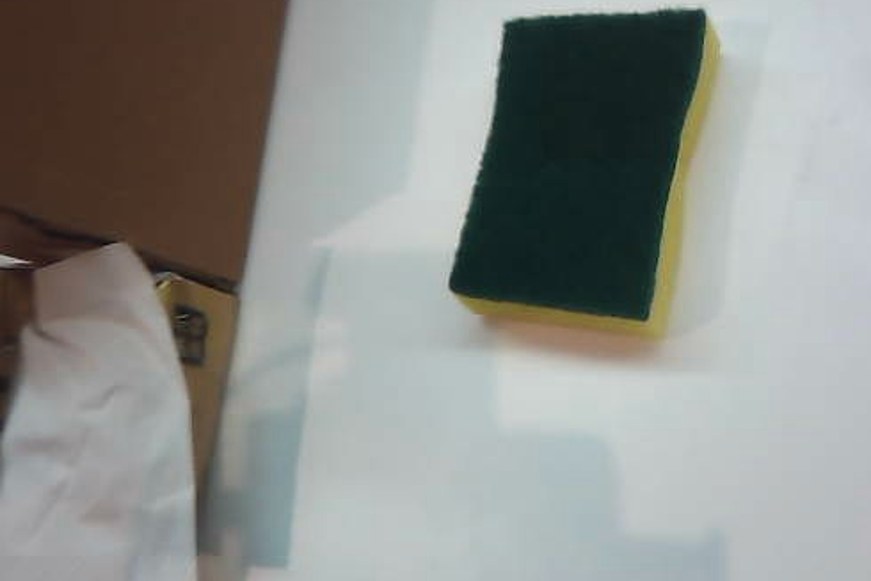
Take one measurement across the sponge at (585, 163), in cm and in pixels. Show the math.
True span ~ 10.5 cm
Edge pixels: (555, 321), (614, 12)
Apparent span = sqrt((614 - 555)**2 + (321 - 12)**2) = 315 px
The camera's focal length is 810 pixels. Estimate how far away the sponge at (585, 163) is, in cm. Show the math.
Depth = focal length * true span / apparent span = 810 * 10.5 / 315 = 27.0 cm
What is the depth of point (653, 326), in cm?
25.6
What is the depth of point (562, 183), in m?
0.269
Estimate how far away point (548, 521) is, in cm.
27.7
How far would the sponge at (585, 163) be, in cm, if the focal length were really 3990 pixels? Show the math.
Depth = focal length * true span / apparent span = 3990 * 10.5 / 315 = 133.0 cm
